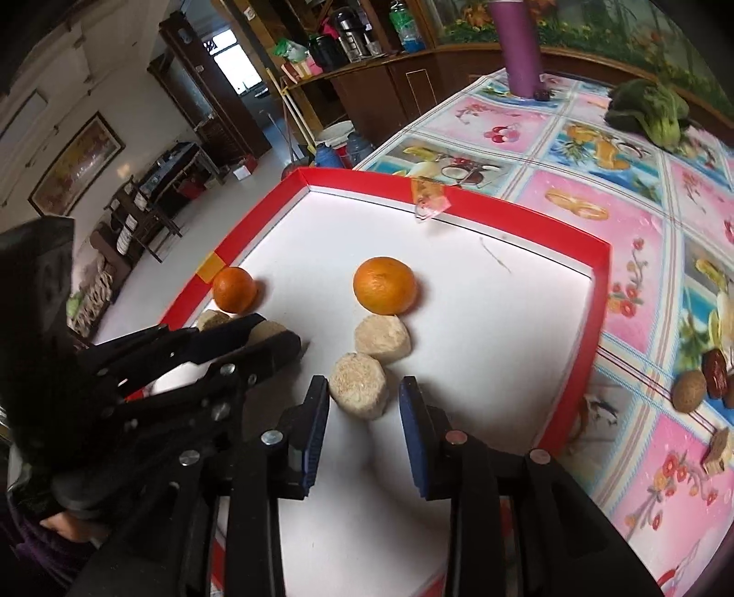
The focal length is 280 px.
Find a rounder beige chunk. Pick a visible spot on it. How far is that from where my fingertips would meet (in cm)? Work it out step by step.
Where the fingertips would meet: pixel (366, 388), depth ≈ 12.9 cm
Rounder beige chunk: pixel (358, 384), depth ≈ 11.0 cm
Ahead = object depth - fingertip depth = 11.0 - 12.9 = -1.9 cm
Right of the fingertips ≈ -0.3 cm
Down from the fingertips ≈ -0.7 cm
Distance = sqrt(ahead^2 + right^2 + down^2) = sqrt((-1.9)^2 + (-0.3)^2 + (-0.7)^2) = 2.0 cm
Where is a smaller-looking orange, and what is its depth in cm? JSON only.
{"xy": [233, 287], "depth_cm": 17.4}
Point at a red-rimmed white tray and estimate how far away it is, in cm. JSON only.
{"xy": [505, 320], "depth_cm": 13.0}
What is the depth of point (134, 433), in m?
0.071
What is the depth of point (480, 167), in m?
0.209
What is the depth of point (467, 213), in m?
0.160
